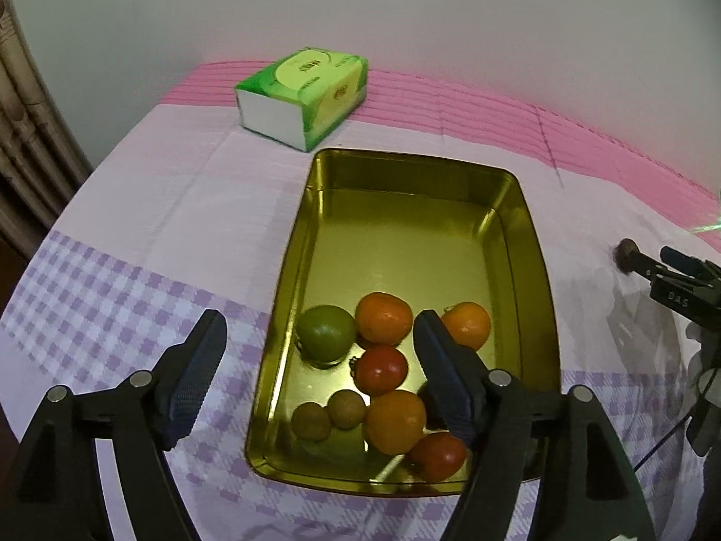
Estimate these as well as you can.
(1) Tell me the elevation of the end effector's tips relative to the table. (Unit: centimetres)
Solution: I'd estimate 9cm.
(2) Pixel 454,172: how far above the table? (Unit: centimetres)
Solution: Its height is 4cm.
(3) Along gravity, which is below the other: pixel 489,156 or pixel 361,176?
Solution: Pixel 489,156 is lower.
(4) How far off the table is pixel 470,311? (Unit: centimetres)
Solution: Its height is 4cm.
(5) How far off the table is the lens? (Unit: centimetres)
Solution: The camera is at 21cm.
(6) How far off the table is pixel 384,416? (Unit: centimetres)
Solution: Its height is 3cm.
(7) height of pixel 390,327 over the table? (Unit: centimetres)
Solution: Its height is 3cm.
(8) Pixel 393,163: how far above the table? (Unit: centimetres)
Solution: It's 4cm up.
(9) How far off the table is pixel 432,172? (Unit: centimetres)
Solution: Its height is 3cm.
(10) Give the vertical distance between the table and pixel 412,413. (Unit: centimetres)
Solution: It's 3cm up.
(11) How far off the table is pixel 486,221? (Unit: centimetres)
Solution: It's 0cm up.
